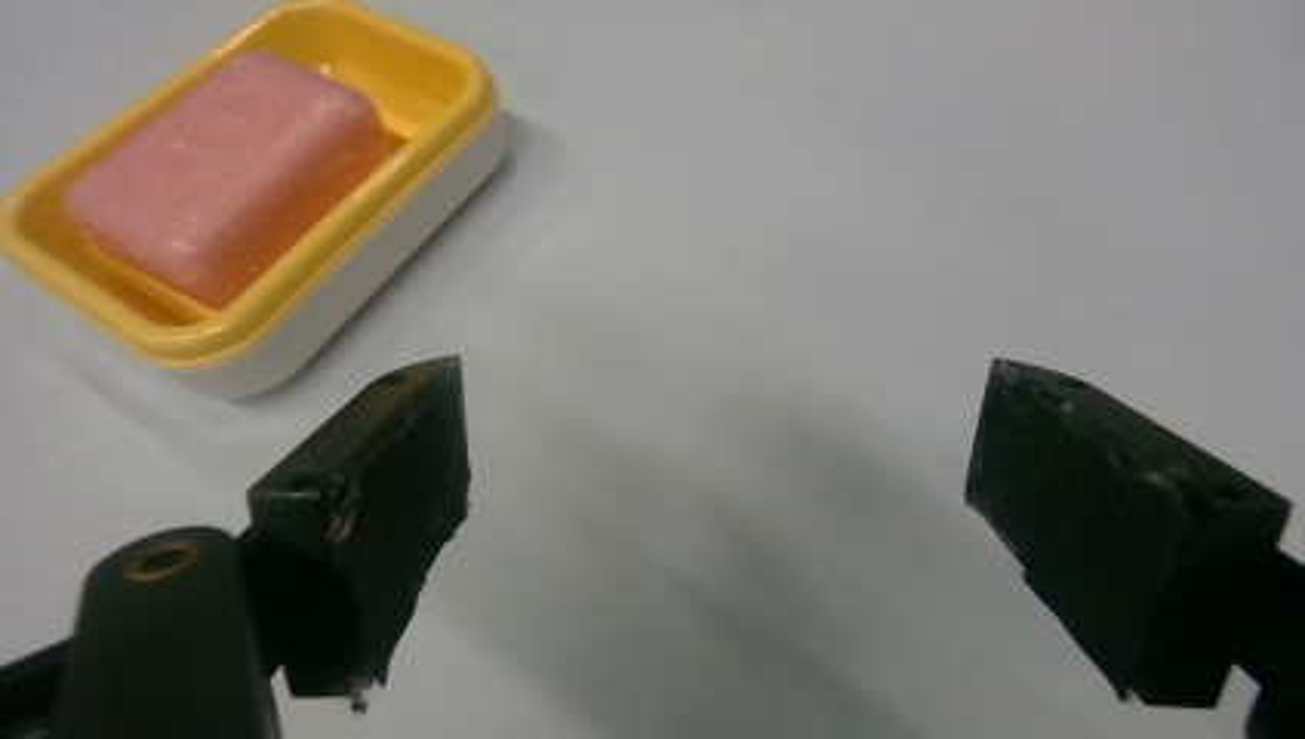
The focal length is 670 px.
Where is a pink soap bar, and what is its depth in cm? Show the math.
Position in the image: (198, 201)
Opposite edges: (129, 263), (329, 80)
Size in pixels = sqrt((329 - 129)**2 + (263 - 80)**2) = 271 px
True size ~ 7.6 cm
Distance from the camera = focal length * true size / size in pixels = 670 * 7.6 / 271 = 18.8 cm
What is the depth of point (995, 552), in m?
0.171
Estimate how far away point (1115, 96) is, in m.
0.252
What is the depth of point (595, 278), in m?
0.214
